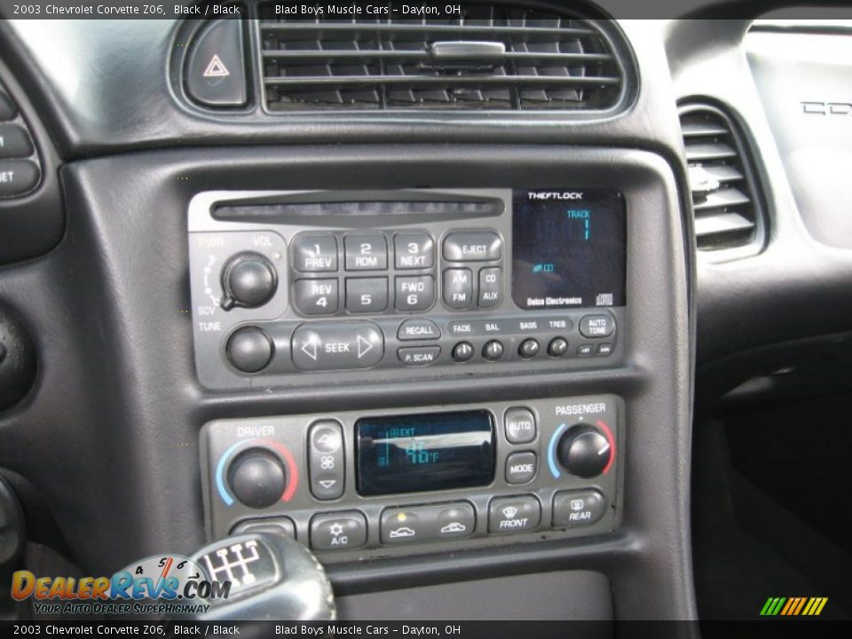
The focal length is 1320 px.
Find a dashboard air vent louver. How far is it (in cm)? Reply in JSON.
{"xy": [719, 180], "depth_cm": 73.2}
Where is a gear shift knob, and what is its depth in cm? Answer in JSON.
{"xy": [266, 579], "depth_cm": 50.0}
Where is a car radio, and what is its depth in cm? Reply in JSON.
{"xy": [406, 284], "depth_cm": 58.8}
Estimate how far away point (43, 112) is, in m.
0.557
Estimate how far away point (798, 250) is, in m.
0.750
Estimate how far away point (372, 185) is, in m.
0.582
